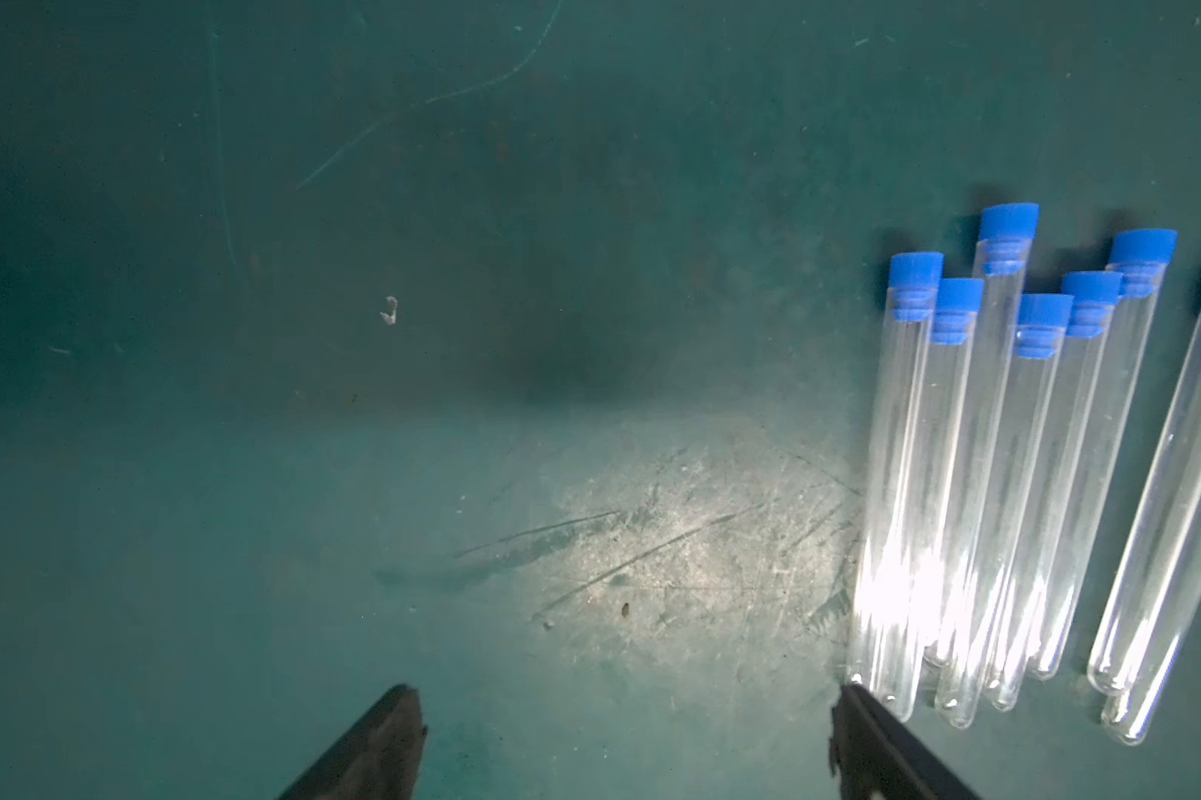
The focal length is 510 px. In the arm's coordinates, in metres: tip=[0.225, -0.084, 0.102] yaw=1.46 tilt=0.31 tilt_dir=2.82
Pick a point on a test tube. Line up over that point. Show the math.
Test tube: pixel (1127, 713)
Going straight down, the gripper lands at: (610, 546)
Error right in the picture ≈ 0.213 m
Error up in the picture ≈ -0.074 m
Picture right, in the arm's axes = (cos(yaw), sin(yaw)) = (cos(1.46), sin(1.46)) = (0.111, 0.994)
Picture up, in the arm's axes = (-sin(yaw), cos(yaw)) = (-0.994, 0.111)
Move = error right * picture right + error up * picture up = 0.213 * (0.111, 0.994) + (-0.074) * (-0.994, 0.111) = (0.097, 0.204) m
New position = tip + move = (0.225, -0.084) + (0.097, 0.204) = (0.322, 0.120) m
Distance to move = sqrt(0.097^2 + 0.204^2) = 0.226 m
Lined up to begin with (within 0.02 m)? 0.226 >= 0.02, so no
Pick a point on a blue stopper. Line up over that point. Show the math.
Blue stopper: pixel (1142, 246)
Going straight down, the gripper lands at: (610, 546)
Error right in the picture ≈ 0.177 m
Error up in the picture ≈ 0.097 m
Picture right, in the arm's axes = (cos(yaw), sin(yaw)) = (cos(1.46), sin(1.46)) = (0.111, 0.994)
Picture up, in the arm's axes = (-sin(yaw), cos(yaw)) = (-0.994, 0.111)
Move = error right * picture right + error up * picture up = 0.177 * (0.111, 0.994) + 0.097 * (-0.994, 0.111) = (-0.077, 0.187) m
New position = tip + move = (0.225, -0.084) + (-0.077, 0.187) = (0.148, 0.103) m
Distance to move = sqrt((-0.077)^2 + 0.187^2) = 0.202 m
Lined up to begin with (within 0.02 m)? 0.202 >= 0.02, so no
